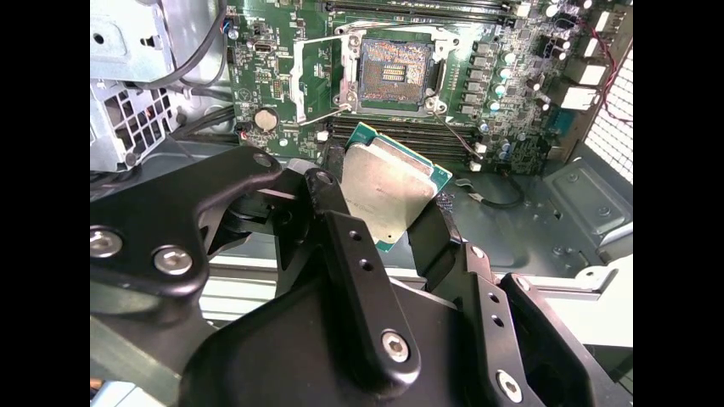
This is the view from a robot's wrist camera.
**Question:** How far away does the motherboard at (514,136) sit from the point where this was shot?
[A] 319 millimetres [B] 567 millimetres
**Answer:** A

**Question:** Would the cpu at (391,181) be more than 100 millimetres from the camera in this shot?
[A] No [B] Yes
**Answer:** B

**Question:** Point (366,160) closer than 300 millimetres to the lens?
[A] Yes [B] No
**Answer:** A

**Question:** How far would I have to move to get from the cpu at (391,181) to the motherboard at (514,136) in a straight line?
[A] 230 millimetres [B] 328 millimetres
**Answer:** A

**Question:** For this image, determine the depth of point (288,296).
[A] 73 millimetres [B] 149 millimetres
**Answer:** A

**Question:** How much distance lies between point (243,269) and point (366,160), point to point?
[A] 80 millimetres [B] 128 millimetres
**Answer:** B

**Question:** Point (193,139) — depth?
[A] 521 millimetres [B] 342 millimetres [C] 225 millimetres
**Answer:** B

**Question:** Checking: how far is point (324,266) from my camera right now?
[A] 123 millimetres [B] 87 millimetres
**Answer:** B

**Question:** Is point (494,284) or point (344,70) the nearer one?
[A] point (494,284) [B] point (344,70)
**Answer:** A

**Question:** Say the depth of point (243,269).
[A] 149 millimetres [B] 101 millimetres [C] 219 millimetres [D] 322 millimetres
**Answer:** C

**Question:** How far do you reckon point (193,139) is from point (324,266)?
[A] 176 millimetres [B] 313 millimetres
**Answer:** B

